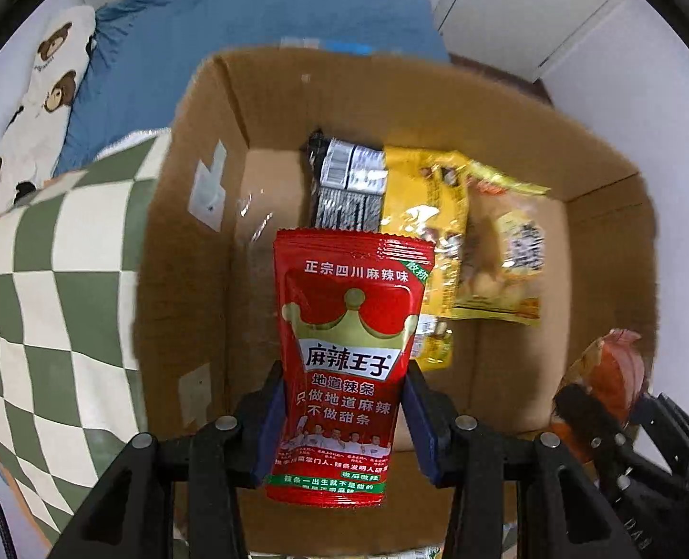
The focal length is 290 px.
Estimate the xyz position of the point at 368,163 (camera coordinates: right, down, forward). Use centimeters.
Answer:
(1.6, -7.5, 17.9)

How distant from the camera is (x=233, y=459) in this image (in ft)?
0.210

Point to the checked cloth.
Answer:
[56,301]

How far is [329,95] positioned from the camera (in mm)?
145

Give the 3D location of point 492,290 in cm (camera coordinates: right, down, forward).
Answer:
(10.4, 0.7, 18.8)

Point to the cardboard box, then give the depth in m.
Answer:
(189,234), 0.129 m

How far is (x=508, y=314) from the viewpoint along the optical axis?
18.6 cm

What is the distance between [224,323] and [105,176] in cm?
16.0

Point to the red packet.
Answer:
(351, 372)

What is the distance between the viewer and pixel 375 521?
4.49 inches

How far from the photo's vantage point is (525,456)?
59mm

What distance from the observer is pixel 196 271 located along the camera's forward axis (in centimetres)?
14.1

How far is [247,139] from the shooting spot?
0.184 metres

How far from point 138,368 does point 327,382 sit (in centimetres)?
7.3

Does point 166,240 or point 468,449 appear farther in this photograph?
point 166,240

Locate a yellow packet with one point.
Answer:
(430, 234)

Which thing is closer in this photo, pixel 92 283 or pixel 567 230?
pixel 92 283

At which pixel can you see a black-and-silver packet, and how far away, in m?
(349, 184), 0.175 m

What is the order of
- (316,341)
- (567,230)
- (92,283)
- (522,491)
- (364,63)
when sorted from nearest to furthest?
(522,491) → (316,341) → (364,63) → (92,283) → (567,230)

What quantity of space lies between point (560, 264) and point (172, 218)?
0.305 meters

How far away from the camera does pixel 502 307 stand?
18.8 cm

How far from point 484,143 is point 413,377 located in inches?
6.57
